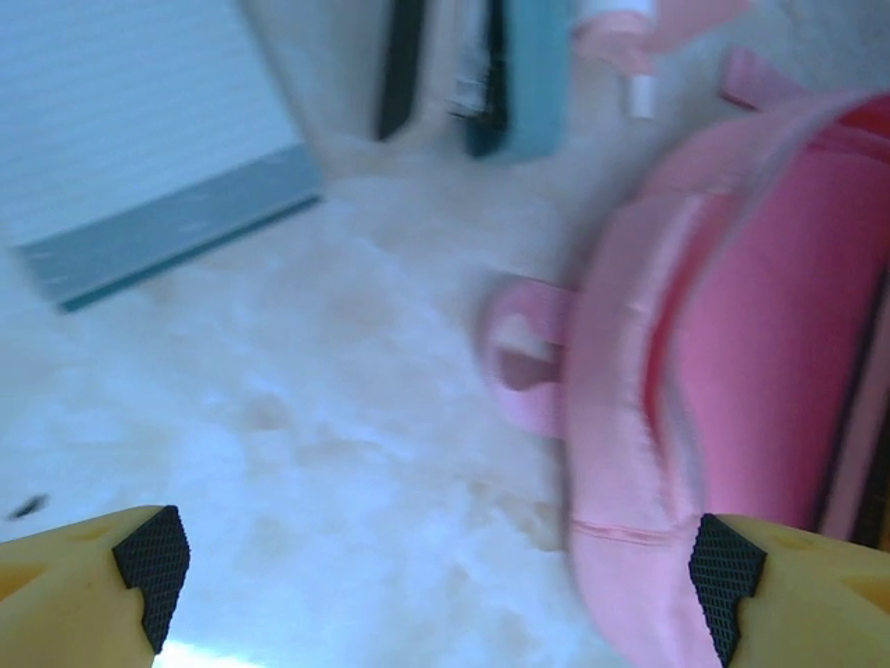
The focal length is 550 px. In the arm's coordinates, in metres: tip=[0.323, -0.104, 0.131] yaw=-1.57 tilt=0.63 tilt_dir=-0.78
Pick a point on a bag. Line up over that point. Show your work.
Bag: at (755, 379)
Going straight down, the gripper lands at: (290, 425)
Error right in the image ~ 0.227 m
Error up in the image ~ 0.010 m
Image right, in the arm's axes = (cos(yaw), sin(yaw)) = (cos(-1.57), sin(-1.57)) = (0.001, -1.000)
Image up, in the arm's axes = (-sin(yaw), cos(yaw)) = (1.000, 0.001)
Move = error right * image right + error up * image up = 0.227 * (0.001, -1.000) + 0.010 * (1.000, 0.001) = (0.010, -0.227) m
Goal = tip + move = (0.323, -0.104) + (0.010, -0.227) = (0.333, -0.331) m
Distance to move = sqrt(0.010**2 + (-0.227)**2) = 0.227 m
Lined up to begin with (within 0.02 m)? 0.227 >= 0.02, so no
